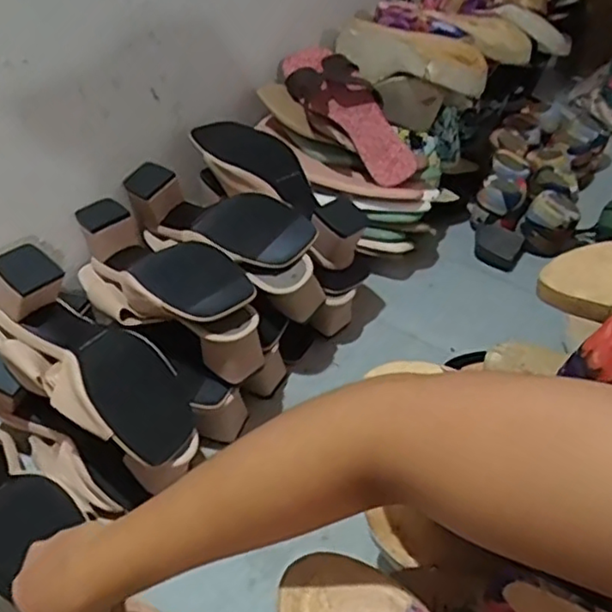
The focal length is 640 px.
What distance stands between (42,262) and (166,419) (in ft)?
0.616

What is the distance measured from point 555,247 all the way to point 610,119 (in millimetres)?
373

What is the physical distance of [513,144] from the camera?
91.5cm

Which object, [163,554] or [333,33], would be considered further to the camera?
[333,33]

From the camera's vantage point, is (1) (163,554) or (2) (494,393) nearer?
(2) (494,393)

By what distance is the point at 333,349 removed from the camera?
0.757 meters

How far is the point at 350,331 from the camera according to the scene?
77.6 cm

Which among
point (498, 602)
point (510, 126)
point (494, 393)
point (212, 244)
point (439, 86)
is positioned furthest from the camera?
point (510, 126)

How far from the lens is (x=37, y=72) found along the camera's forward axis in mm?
608

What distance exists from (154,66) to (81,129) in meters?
0.117

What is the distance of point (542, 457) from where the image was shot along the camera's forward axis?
0.238 metres

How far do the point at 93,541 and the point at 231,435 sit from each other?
29.9cm

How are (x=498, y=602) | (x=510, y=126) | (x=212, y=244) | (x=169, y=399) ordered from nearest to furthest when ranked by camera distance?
(x=498, y=602), (x=169, y=399), (x=212, y=244), (x=510, y=126)

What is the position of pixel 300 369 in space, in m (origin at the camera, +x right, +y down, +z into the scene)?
(-0.006, 0.072, 0.728)

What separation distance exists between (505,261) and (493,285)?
3.4 centimetres

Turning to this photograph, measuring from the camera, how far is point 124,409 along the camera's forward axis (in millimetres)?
580

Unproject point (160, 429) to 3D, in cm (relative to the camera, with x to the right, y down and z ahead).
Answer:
(-13.2, 11.2, 58.4)

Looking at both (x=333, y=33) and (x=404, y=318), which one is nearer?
(x=404, y=318)

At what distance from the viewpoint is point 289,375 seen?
0.726 metres

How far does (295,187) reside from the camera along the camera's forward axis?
727mm

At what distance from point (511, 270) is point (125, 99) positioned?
513 mm

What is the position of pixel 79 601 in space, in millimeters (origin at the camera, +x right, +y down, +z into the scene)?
(-131, 170, 373)

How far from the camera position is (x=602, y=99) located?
1072 mm
